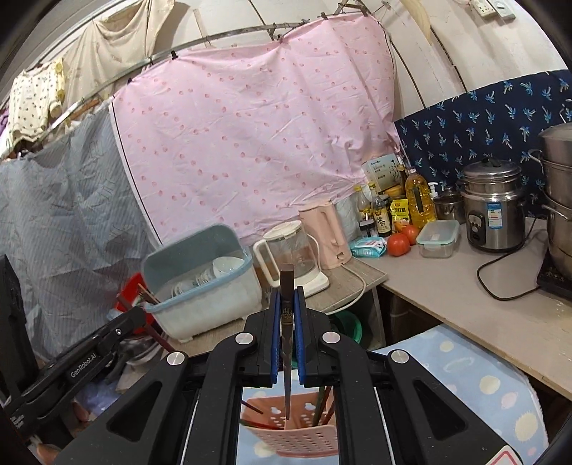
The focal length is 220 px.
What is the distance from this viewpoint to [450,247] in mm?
576

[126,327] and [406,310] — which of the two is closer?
[126,327]

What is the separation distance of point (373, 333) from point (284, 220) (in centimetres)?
60.2

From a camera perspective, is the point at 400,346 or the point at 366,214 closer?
the point at 400,346

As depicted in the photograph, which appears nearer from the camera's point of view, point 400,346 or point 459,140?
point 400,346

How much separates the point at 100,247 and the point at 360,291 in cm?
105.0

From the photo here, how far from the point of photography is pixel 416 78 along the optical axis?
2.449ft

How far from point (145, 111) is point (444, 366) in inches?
49.99

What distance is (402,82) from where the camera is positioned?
832 mm

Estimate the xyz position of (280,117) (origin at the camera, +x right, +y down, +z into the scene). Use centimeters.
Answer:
(-3.1, -52.5, 84.4)

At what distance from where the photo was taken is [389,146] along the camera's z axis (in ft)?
3.35

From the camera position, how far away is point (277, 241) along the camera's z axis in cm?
70.9

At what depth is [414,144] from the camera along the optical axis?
0.93 metres

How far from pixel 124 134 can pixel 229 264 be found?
724mm

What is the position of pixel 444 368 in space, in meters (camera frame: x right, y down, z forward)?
(0.317, 0.259, 0.307)

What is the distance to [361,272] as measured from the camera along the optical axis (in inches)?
28.00

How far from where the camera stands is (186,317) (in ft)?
2.04

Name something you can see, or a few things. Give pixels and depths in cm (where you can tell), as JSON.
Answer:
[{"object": "pale blue patterned cloth", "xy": [475, 379]}, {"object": "gold emblem", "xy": [287, 311], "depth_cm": 11.5}]
